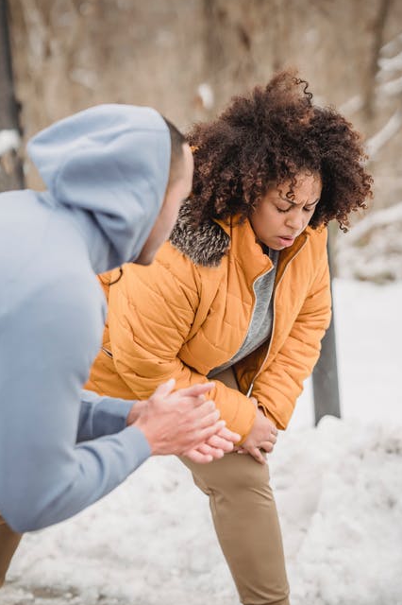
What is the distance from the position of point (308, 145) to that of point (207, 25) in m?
5.16

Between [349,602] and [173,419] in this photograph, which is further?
[349,602]

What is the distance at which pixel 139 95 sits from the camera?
8.08 meters

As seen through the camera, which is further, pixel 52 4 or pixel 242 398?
pixel 52 4

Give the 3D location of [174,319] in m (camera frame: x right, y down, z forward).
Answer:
(-0.08, 0.05, 2.51)

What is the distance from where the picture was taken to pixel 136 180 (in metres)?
1.74

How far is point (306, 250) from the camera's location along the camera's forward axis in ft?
9.09

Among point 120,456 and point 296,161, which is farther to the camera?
point 296,161

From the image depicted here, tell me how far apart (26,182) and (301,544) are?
3.65m

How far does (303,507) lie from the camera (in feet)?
11.9

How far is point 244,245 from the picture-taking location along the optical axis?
8.43 ft

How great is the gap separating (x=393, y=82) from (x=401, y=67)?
16cm

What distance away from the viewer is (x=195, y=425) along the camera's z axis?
1.92 m

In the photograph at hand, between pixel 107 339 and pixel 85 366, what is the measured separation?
1102 mm

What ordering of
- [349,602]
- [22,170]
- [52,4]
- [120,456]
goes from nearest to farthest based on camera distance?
[120,456]
[349,602]
[22,170]
[52,4]

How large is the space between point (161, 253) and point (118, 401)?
0.58m

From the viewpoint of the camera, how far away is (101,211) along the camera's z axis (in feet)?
5.61

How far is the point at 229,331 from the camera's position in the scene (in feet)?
8.52

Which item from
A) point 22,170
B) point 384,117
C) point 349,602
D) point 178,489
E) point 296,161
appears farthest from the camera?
point 384,117

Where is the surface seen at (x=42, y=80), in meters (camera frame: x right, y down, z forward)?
(-1.22, -1.71, 6.58)

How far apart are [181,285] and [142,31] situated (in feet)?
20.3

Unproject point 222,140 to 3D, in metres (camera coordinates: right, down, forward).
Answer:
(0.06, -0.49, 2.55)

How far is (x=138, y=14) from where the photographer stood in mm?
8086
